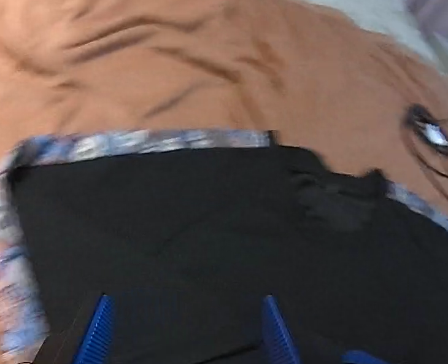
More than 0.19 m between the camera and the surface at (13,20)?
Yes
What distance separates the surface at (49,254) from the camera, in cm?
23.3 cm
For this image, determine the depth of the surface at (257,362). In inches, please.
10.2 in
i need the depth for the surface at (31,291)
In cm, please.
20.9 cm
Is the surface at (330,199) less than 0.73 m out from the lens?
Yes
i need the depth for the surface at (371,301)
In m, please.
0.353 m
